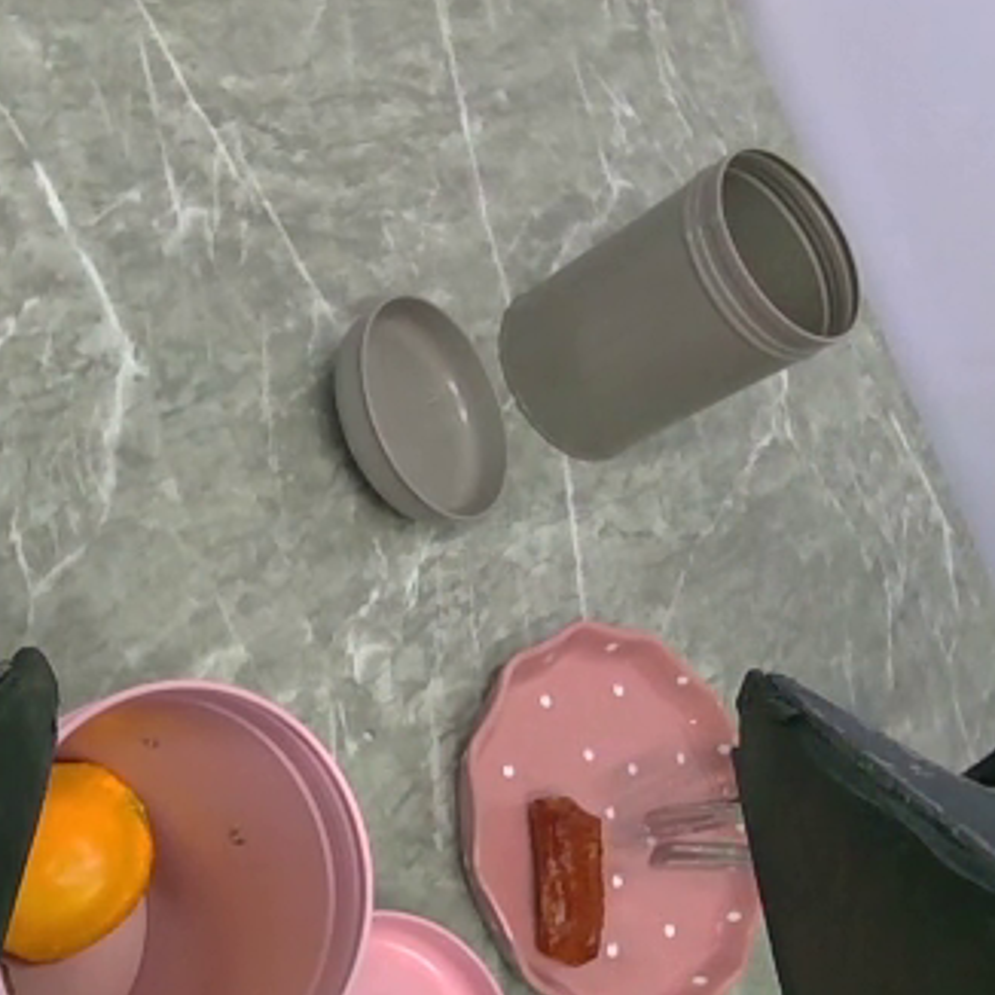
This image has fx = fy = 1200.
The approach depth from the fingertips to the orange round slice located at (x=77, y=856) is about 7.9 cm.
The lateral correction needed for the orange round slice located at (x=77, y=856) is to the left.
